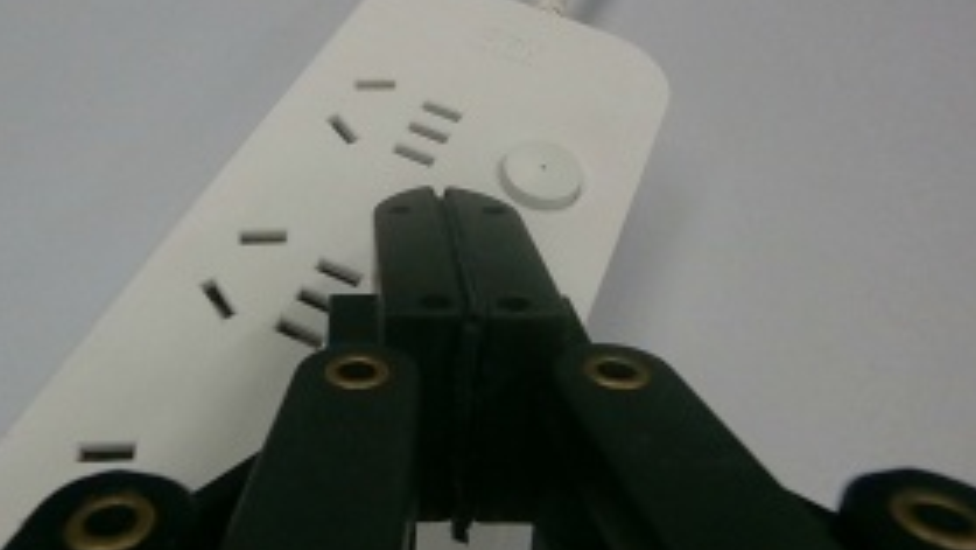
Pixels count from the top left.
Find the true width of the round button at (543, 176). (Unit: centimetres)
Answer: 1.5 centimetres
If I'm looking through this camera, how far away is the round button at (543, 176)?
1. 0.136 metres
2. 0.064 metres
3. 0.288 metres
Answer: 1
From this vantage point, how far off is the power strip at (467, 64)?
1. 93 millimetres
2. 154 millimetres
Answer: 2
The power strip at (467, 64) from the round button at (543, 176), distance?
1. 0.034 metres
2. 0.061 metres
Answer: 1
